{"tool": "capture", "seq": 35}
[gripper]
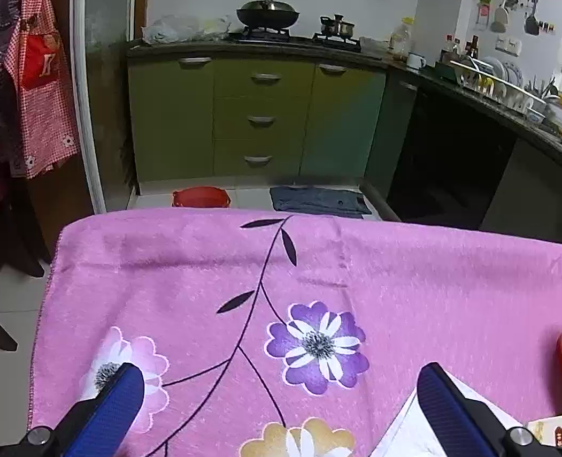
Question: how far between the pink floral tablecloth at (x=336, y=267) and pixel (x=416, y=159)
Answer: 1.342 m

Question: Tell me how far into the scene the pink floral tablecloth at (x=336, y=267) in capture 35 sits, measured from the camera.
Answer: 0.241 m

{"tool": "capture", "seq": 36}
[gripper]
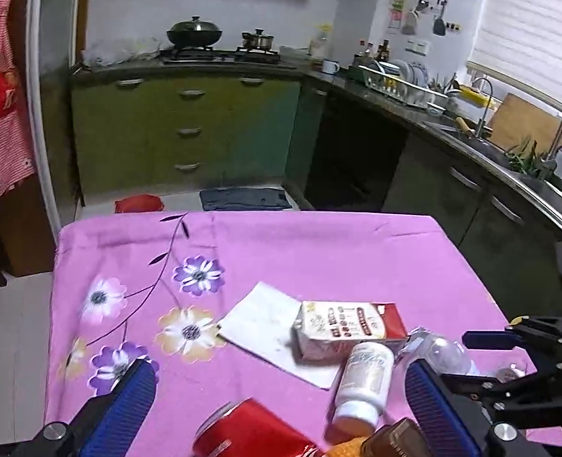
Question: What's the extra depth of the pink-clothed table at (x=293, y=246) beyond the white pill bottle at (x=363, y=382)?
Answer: 0.209 m

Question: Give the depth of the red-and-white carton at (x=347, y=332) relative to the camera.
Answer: 0.315 m

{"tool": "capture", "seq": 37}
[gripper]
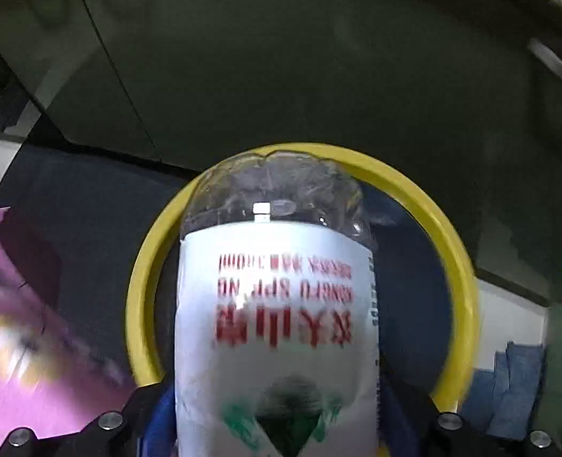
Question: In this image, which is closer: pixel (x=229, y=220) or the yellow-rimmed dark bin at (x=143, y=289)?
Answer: pixel (x=229, y=220)

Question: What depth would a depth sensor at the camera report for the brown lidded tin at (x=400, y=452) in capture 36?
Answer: 0.198 m

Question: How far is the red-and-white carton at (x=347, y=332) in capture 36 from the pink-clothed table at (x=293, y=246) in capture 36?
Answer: 0.176 m

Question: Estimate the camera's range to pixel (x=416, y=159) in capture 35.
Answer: 1.400 m

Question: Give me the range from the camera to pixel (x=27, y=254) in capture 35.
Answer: 1.079 m

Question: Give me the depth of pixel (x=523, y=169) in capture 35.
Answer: 0.828 m

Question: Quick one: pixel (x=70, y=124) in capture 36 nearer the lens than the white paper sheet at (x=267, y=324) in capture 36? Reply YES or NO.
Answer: NO

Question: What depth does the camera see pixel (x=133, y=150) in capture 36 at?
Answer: 1.638 m

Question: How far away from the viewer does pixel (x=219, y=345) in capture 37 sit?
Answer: 0.082 m

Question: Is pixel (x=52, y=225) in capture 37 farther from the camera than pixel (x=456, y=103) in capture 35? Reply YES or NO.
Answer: NO

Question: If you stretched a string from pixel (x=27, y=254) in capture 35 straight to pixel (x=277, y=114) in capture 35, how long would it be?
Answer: 1.312 m

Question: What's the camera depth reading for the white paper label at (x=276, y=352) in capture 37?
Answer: 0.080 m

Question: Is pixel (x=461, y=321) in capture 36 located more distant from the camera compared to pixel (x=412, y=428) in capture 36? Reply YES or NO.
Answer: YES

